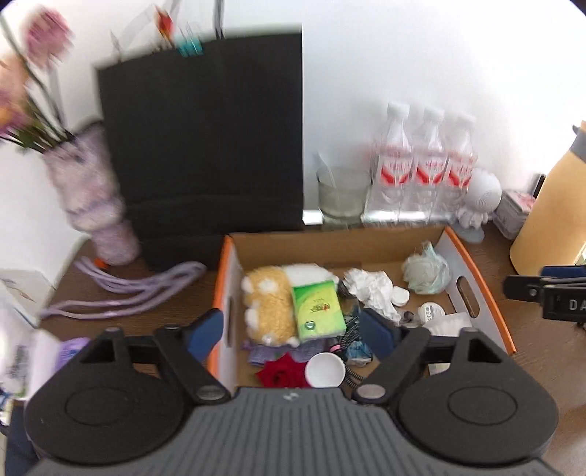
To reach the horizontal middle of the picture, the open cardboard box located at (x=403, y=241) must slide left.
toward the open cardboard box located at (x=403, y=241), the camera-relative depth direction for the small white cup: farther
Moving the plush toy over to the open cardboard box located at (x=403, y=241) requires a horizontal shift in the frame to the right.
Going from the green tissue pack located at (x=318, y=307) to the open cardboard box located at (x=403, y=241) in camera left/right, up/down and forward/back terms: 13.3 centimeters to the right, 7.3 centimeters up and 9.0 centimeters forward.
